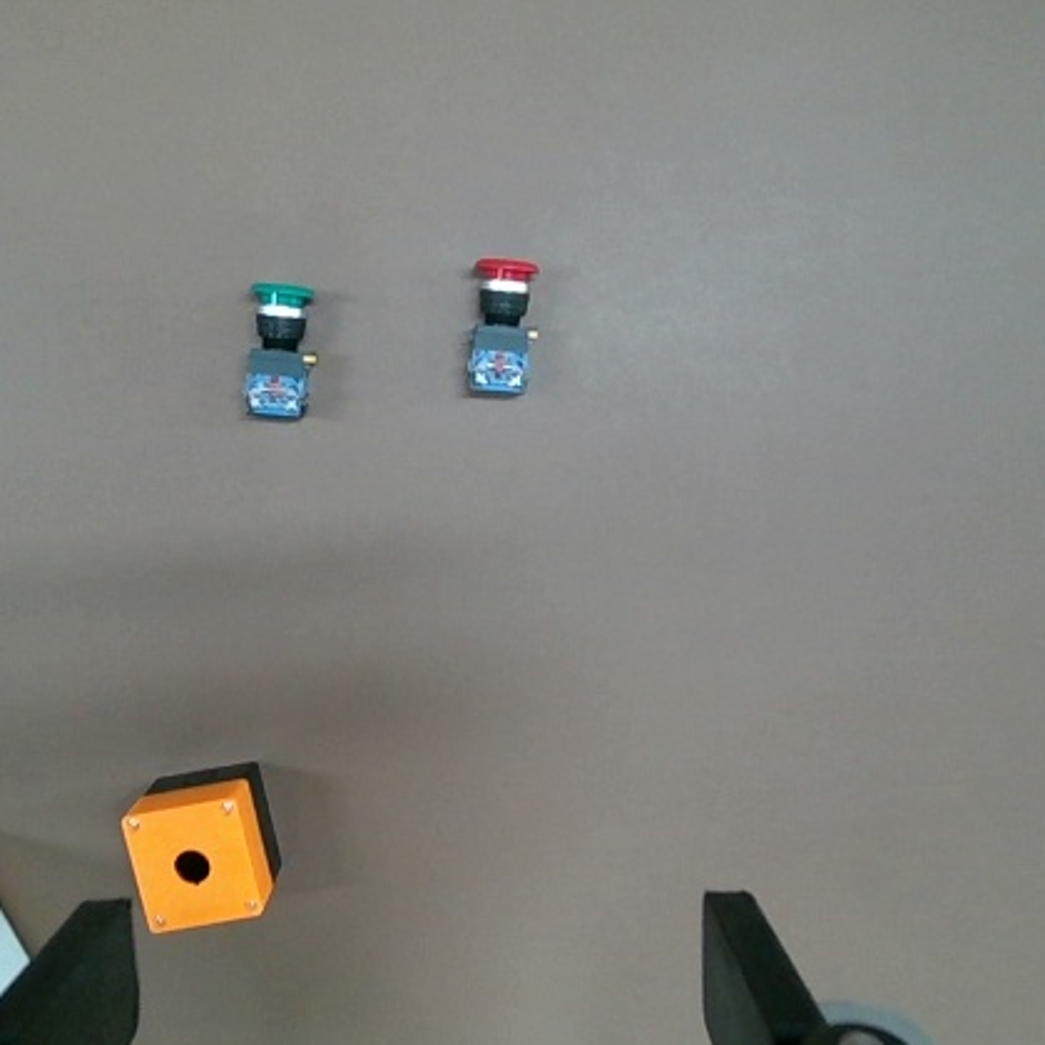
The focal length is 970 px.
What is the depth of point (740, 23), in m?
0.567
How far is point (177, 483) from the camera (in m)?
0.614
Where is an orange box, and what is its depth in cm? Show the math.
Pixel: (197, 837)
Endpoints: (134, 862), (275, 834)
Apparent span = √((275 - 134)² + (862 - 834)²) = 144 px
Actual span ≈ 8.9 cm
Depth = focal length × actual span / apparent span = 970 × 8.9 / 144 = 60.0 cm
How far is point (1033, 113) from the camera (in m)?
0.577
